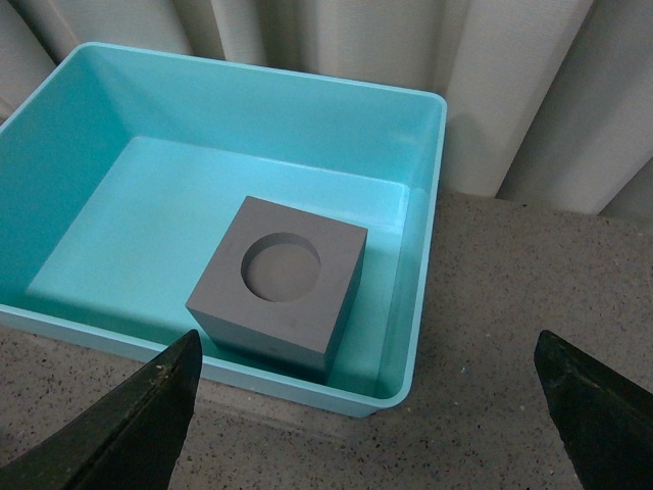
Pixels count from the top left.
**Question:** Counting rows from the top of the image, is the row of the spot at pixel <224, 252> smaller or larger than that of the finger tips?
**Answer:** smaller

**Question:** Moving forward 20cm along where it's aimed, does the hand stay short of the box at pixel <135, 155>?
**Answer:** yep

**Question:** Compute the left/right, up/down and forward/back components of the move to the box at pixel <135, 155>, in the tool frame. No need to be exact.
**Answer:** 21cm left, 6cm down and 33cm forward

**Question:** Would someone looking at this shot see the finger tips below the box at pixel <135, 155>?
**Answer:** yep

